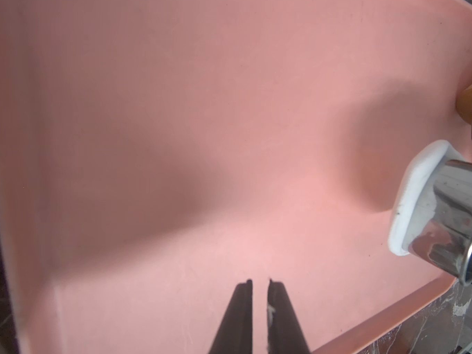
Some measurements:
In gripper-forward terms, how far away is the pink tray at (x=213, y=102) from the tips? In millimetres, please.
Estimated 51 mm.
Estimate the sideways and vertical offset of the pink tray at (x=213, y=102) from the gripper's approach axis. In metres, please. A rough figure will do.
The gripper should go 0.02 m to the left and 0.06 m up.
